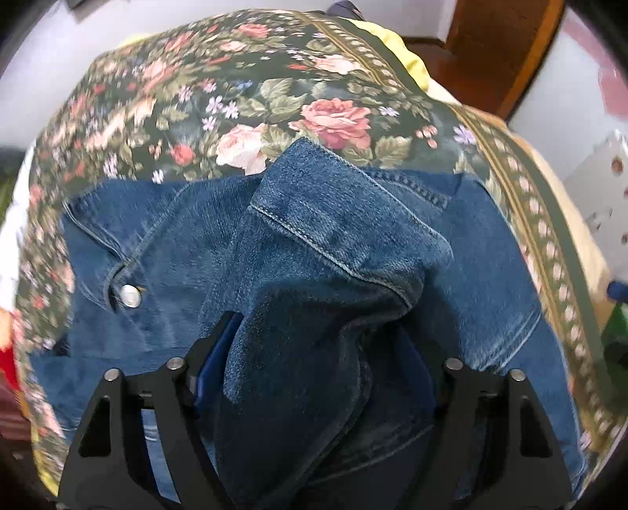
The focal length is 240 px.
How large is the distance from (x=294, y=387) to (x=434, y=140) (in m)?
0.178

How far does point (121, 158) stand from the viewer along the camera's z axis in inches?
5.95

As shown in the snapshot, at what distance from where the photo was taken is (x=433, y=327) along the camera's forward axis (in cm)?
9.2

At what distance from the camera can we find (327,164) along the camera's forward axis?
103 millimetres

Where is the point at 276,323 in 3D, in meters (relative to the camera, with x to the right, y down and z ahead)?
(-0.014, 0.026, 0.087)

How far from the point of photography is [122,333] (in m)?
0.150

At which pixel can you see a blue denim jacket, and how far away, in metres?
[169,243], 0.123 metres

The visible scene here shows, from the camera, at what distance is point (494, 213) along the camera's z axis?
11.0cm

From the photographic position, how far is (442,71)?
1040 mm

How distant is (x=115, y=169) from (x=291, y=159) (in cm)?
17.9

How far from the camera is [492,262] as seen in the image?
9.9cm

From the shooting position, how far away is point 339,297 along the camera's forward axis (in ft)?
0.293

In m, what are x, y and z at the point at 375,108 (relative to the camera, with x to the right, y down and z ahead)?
(0.045, -0.108, 0.154)

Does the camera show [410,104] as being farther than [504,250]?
Yes

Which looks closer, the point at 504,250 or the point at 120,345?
the point at 504,250

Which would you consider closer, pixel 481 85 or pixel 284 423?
pixel 284 423

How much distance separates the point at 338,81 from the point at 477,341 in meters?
0.206

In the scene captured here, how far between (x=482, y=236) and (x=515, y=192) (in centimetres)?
7.7

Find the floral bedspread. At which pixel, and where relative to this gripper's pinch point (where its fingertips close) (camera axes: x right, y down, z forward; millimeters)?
[251, 90], offset (-51, -167, 29)
